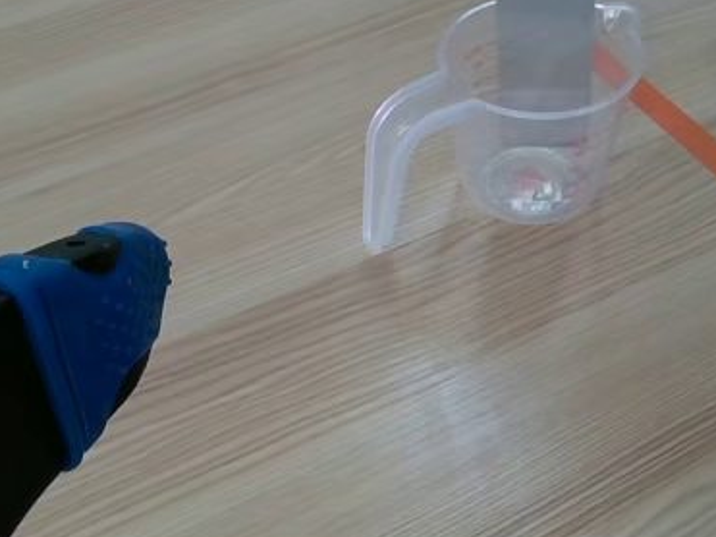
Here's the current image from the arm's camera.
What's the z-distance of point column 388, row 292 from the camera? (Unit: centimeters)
The depth is 37.3 cm.
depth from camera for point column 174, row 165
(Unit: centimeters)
Its depth is about 44.7 cm.
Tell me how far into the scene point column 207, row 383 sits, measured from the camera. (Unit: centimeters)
About 34.9 cm.
